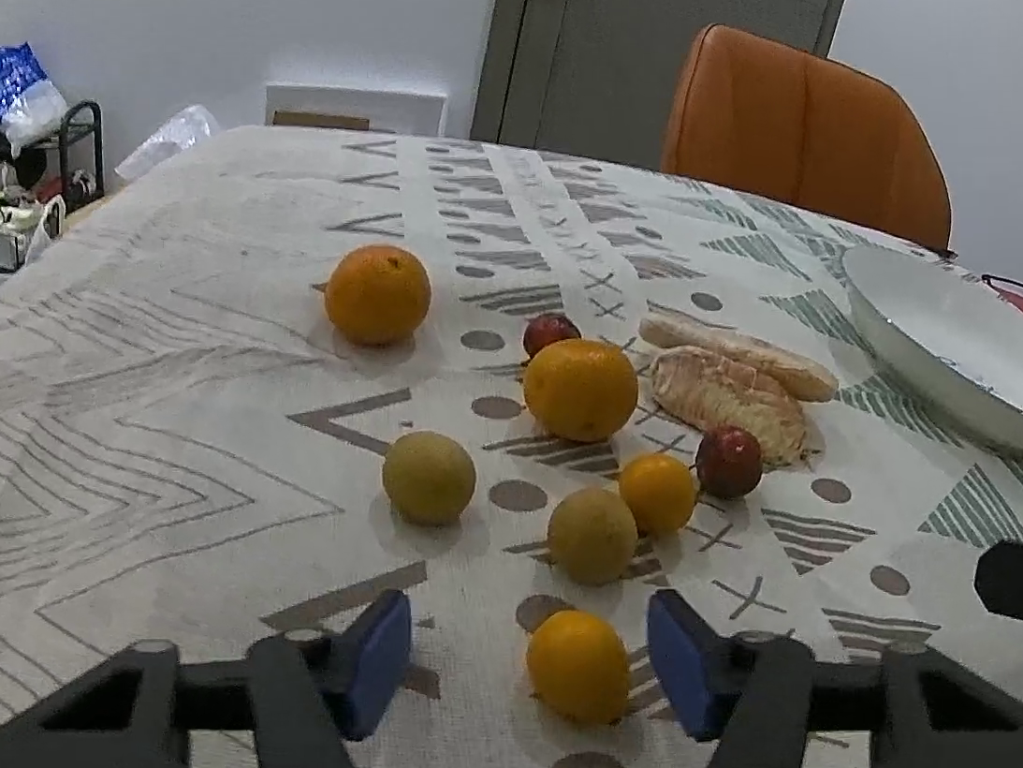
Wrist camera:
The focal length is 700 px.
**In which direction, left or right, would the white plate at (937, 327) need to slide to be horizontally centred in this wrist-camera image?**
Left

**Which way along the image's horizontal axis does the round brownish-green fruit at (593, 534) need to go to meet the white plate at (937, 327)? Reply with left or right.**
Right

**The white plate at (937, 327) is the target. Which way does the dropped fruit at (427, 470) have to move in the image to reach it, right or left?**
Right

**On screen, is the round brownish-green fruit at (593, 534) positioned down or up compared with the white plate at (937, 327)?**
Down

